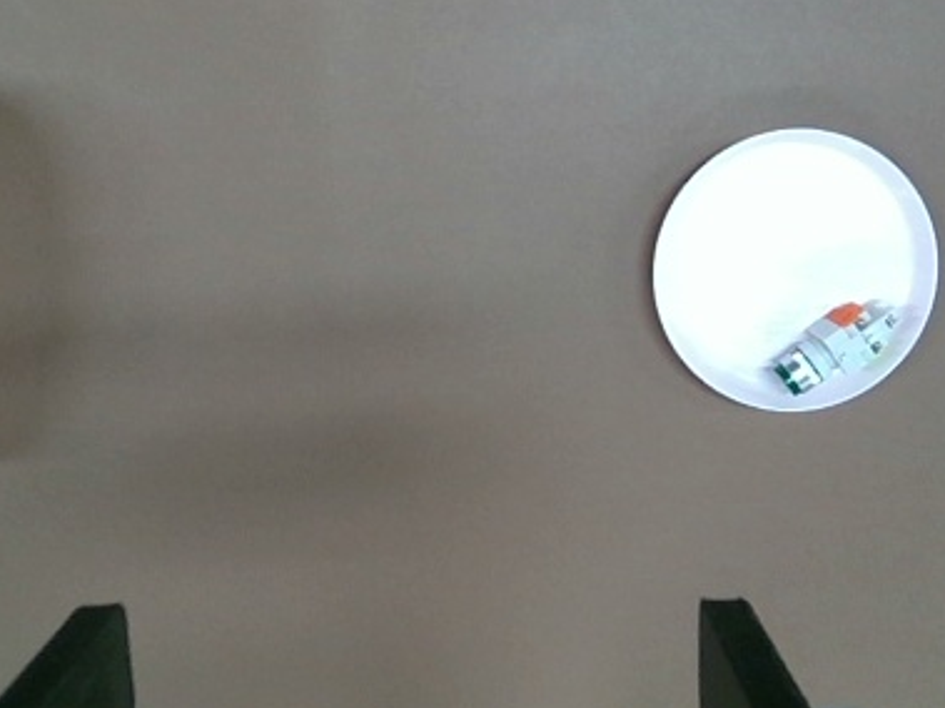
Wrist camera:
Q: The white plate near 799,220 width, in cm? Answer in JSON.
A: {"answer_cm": 18.4}
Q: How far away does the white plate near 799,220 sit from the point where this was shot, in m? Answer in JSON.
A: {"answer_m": 0.634}
